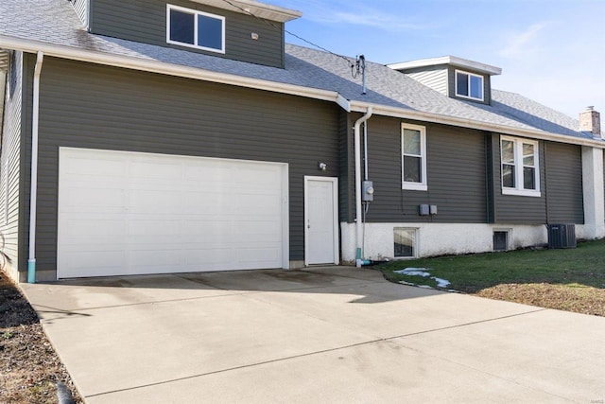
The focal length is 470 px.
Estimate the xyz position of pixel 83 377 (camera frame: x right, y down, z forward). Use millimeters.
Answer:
(-1610, 1294, 3475)

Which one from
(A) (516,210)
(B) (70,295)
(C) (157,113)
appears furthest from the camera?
(A) (516,210)

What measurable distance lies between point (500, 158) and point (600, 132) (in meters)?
5.65

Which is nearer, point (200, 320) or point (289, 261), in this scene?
point (200, 320)

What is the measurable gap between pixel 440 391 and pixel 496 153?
1147 centimetres

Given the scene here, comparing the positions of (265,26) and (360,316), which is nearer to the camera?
(360,316)

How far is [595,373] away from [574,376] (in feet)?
0.69

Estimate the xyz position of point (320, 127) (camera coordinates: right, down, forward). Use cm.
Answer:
(43, -172, 1090)

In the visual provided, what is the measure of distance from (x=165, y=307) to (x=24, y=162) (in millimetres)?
3856

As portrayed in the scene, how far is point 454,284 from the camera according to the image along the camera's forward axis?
307 inches

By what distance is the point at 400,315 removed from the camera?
5660mm

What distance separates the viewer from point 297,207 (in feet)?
34.3

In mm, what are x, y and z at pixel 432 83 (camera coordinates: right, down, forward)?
(4202, -3820, 15266)

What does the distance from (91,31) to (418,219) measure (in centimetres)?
850

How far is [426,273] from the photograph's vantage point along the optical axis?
8.93 metres

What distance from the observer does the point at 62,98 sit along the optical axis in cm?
805

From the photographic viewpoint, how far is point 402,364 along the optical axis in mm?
3848

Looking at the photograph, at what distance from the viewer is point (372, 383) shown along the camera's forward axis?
3.43 meters

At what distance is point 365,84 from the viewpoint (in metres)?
12.5

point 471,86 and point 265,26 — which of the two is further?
point 471,86

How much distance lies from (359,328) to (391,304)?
4.86 feet

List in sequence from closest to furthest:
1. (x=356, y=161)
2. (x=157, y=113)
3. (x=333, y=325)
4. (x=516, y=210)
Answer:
1. (x=333, y=325)
2. (x=157, y=113)
3. (x=356, y=161)
4. (x=516, y=210)

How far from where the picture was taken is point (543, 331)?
16.2 ft
